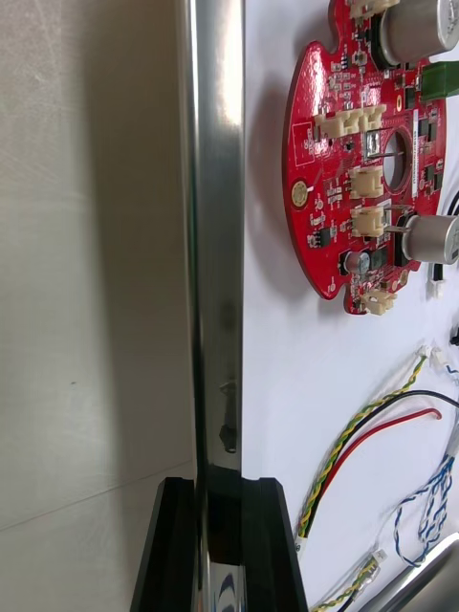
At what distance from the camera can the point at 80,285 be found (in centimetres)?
10.7

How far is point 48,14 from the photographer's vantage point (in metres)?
0.087

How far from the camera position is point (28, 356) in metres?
0.105

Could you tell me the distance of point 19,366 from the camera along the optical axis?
0.344 ft

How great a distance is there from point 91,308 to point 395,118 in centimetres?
12.4

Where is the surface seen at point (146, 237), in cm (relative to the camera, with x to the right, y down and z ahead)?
(-2.2, -2.0, 11.2)

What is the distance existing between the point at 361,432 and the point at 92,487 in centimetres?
15.0

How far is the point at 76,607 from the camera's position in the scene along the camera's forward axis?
0.140 m

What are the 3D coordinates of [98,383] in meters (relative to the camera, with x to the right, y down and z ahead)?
(-0.038, 0.024, 0.117)

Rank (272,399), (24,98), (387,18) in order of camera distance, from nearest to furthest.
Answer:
(24,98), (387,18), (272,399)

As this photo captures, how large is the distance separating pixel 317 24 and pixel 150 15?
0.057 meters

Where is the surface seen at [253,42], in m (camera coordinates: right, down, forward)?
(0.010, -0.080, 0.113)

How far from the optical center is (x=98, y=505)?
130 millimetres

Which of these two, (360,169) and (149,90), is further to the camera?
(360,169)

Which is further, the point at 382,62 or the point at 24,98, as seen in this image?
the point at 382,62

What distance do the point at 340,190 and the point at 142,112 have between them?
69 millimetres

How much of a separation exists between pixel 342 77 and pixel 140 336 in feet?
0.339

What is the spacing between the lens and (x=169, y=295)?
4.74 inches

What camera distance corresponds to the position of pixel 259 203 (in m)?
0.129

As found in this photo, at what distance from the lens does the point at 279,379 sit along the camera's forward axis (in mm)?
161

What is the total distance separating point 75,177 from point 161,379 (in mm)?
68

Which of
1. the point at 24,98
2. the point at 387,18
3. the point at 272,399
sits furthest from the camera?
the point at 272,399
